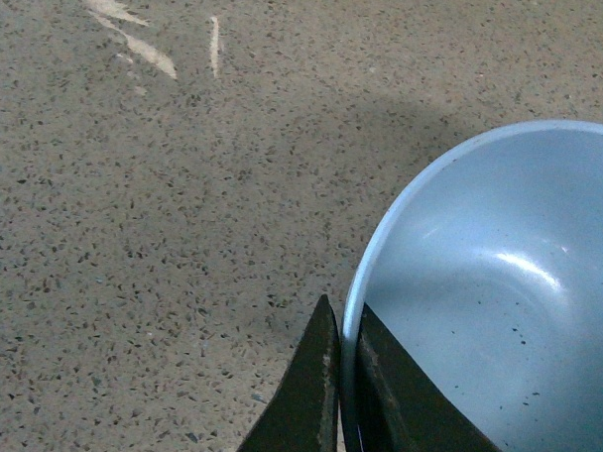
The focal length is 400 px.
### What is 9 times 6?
54

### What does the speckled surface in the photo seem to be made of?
Stone or concrete

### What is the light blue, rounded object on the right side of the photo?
It looks like a bowl.

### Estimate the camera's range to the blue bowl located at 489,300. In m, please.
0.135 m

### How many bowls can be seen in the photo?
Just one

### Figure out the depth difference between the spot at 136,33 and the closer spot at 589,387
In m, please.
0.065 m

